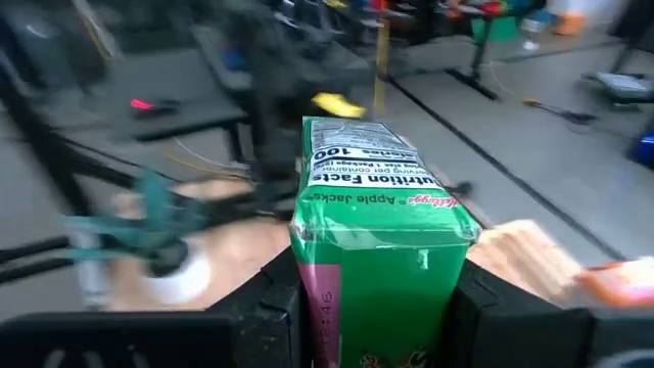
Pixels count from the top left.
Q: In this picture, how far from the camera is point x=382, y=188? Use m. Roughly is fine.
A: 0.08
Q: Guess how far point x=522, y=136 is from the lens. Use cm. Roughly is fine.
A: 251
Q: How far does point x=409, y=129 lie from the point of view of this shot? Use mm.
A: 2597
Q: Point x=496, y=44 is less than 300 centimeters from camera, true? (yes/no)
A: no
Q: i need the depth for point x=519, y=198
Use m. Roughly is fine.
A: 1.99
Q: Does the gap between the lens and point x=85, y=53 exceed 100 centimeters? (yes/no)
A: yes
